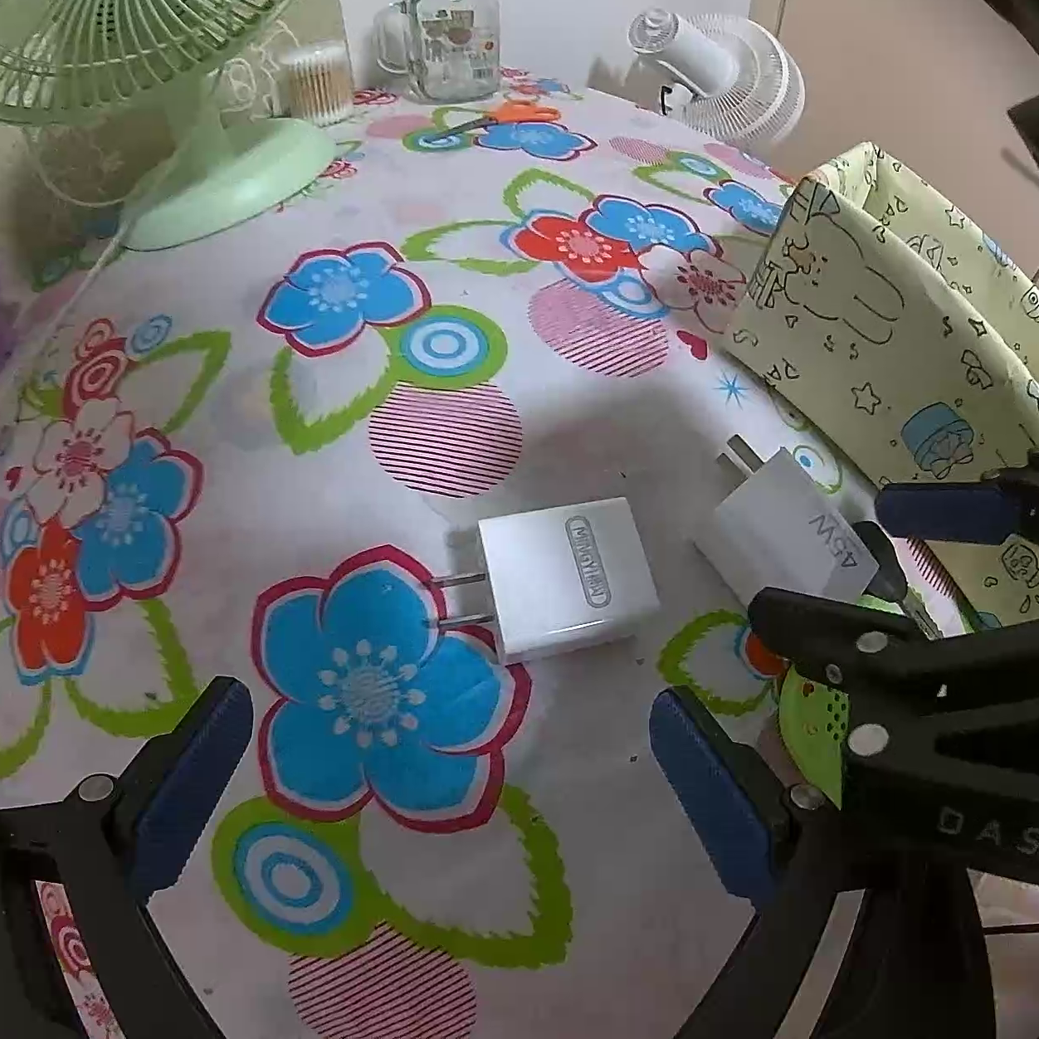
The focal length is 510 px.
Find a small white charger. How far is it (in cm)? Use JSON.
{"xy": [568, 579], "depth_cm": 13.5}
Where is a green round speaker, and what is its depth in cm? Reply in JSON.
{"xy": [812, 716], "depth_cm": 12.8}
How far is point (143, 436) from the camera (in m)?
0.194
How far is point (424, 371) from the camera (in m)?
0.196
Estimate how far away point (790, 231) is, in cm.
12.5
